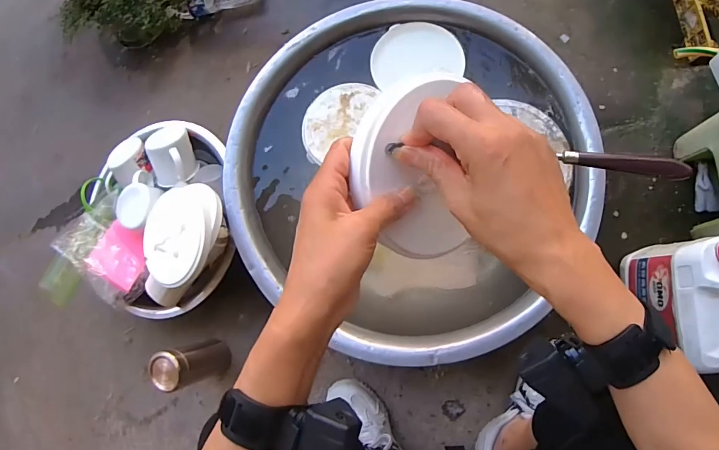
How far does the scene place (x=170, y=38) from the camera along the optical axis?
0.864 meters

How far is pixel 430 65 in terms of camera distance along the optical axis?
0.645m

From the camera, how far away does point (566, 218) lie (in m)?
0.242

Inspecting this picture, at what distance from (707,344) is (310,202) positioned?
52.1 centimetres

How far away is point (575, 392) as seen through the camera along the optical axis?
251 millimetres

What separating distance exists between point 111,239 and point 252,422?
1.811 feet

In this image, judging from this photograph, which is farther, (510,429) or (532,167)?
(510,429)

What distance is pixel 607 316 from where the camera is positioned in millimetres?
219

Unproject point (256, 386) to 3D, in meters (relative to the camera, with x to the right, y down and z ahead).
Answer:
(-0.068, 0.102, 0.264)

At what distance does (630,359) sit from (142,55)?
103.5cm

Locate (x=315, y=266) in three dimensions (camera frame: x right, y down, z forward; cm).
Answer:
(-2.7, 2.5, 26.6)

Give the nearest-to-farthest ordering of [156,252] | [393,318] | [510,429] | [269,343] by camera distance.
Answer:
[269,343], [510,429], [156,252], [393,318]

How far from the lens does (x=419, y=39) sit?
25.50 inches

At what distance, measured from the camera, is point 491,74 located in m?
0.624

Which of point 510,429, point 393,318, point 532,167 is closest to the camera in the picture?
point 532,167

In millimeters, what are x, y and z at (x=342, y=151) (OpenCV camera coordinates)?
(-12, -51, 305)

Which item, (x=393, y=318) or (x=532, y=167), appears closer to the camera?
(x=532, y=167)

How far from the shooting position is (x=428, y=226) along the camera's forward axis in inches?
12.91

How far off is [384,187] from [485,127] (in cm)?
9.2

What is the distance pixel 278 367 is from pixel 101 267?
1.727 ft

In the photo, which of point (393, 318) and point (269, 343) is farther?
point (393, 318)

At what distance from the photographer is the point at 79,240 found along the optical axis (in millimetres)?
628

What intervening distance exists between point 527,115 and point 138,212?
2.041ft
